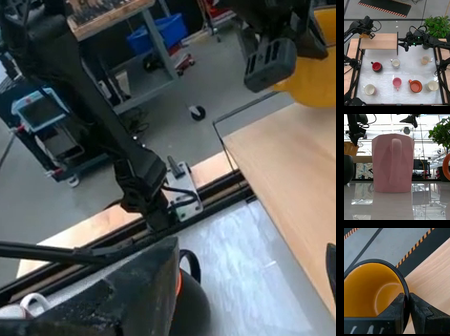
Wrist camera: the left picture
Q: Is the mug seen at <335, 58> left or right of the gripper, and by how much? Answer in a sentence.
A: For the fingers to line up with the mug seen at <335, 58>, the hand should shift 14 centimetres to the right.
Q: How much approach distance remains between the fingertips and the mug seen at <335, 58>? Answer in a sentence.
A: For the fingertips to be even with the mug seen at <335, 58>, the arm must advance 35 centimetres.
